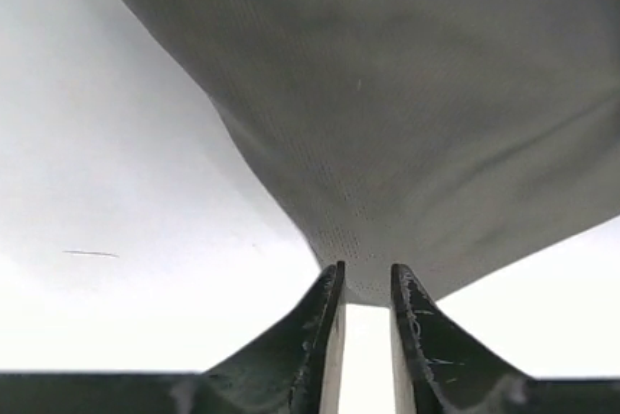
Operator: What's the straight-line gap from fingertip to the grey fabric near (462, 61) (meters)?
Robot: 0.066 meters
